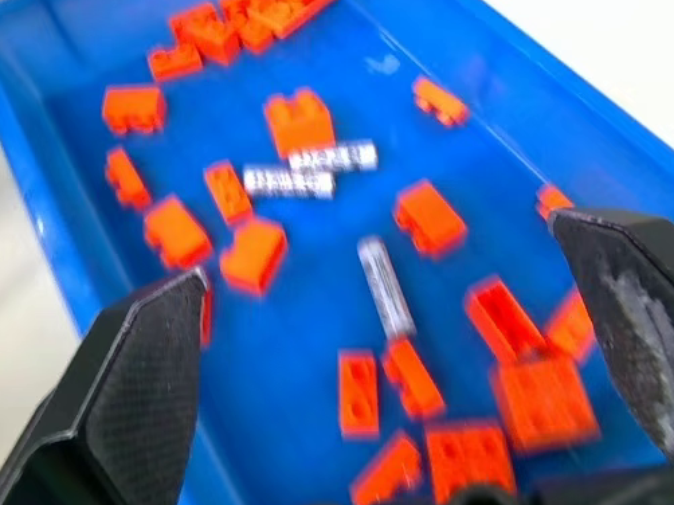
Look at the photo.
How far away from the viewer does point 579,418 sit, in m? 0.190 metres.
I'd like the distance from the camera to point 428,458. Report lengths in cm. Approximately 19.2 centimetres.
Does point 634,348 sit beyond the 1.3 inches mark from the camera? yes
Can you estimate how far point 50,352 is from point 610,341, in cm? Estimated: 21.5 centimetres.
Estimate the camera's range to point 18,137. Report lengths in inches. It's about 8.5 inches away.
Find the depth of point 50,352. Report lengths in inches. Roughly 8.7 inches from the viewpoint.
